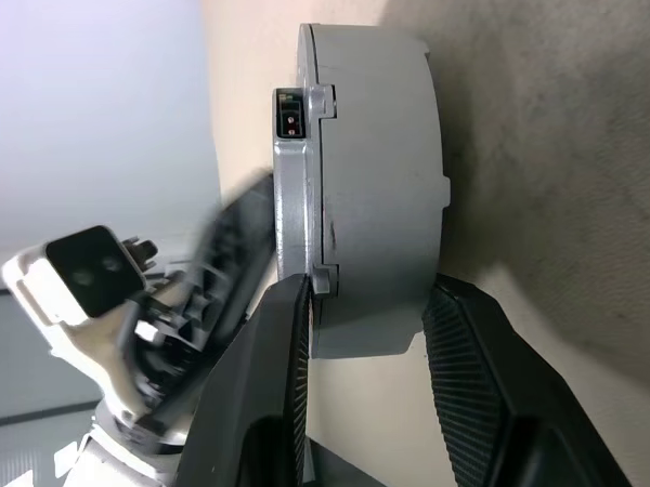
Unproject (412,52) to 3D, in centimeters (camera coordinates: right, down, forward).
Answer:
(1.9, -4.2, 9.3)

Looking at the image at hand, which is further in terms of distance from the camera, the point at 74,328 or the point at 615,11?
the point at 74,328

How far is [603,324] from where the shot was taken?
0.081 metres

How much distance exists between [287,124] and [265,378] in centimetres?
5.4

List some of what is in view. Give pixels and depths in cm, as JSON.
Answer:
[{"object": "short cylinder", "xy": [363, 183], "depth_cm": 8.5}, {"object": "lid", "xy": [296, 183], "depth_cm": 9.1}]

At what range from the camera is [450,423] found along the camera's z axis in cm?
8.1

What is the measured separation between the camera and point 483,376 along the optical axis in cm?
6.6

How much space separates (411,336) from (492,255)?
28 mm

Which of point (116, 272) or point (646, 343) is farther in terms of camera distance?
point (116, 272)

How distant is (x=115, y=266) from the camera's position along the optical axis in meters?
0.184

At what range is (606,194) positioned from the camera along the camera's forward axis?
7.6 cm

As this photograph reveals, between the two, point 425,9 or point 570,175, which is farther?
point 425,9

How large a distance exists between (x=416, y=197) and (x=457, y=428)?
0.043 meters

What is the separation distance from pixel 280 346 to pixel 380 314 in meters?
0.033

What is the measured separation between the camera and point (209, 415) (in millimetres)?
61

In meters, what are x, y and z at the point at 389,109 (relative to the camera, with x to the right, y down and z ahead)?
(0.013, -0.028, 0.088)

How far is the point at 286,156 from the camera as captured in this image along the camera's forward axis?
0.090 metres

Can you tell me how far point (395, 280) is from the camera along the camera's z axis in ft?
0.295
